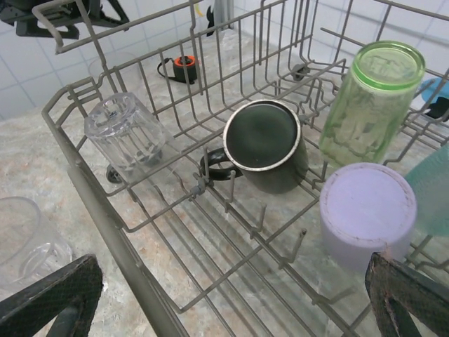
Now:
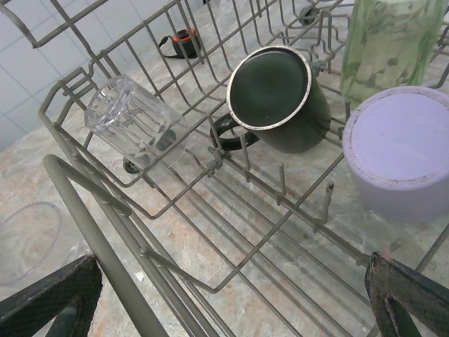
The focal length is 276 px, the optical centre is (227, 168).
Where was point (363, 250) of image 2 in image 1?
[318, 292]
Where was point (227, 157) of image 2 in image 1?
[210, 185]
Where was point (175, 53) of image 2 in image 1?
[173, 75]
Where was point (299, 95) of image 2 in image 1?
[287, 148]
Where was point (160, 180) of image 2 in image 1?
[140, 194]
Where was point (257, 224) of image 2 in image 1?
[227, 252]
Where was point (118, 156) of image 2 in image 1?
[101, 163]
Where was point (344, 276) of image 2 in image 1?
[298, 312]
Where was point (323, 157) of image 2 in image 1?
[294, 201]
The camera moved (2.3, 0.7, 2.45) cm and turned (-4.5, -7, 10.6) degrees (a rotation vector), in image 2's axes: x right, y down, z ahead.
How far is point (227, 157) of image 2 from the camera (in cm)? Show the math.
In image 1: (210, 185)
Lens distortion: small
Without the rotation = (210, 185) rotated by (4.5, 7, -10.6) degrees = (245, 163)
Disparity in x = 245 - 227 = 18 px
Pixels from centre = 245 - 227 = 18 px
Depth = (focal length * move right - pixels from centre * move ahead) / disparity = (276 * 2.3 - 18 * 2.45) / 18 = (634.8 - 44.1) / 18 = 590.7 / 18 = 32.8 cm
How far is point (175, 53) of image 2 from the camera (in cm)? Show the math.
In image 1: (173, 75)
Lens distortion: small
Without the rotation = (173, 75) rotated by (4.5, 7, -10.6) degrees = (188, 61)
Disparity in x = 188 - 175 = 13 px
Pixels from centre = 188 - 227 = -39 px
Depth = (focal length * move right - pixels from centre * move ahead) / disparity = (276 * 2.3 - (-39) * 2.45) / 13 = (634.8 - (-95.55)) / 13 = 730.35 / 13 = 56.2 cm
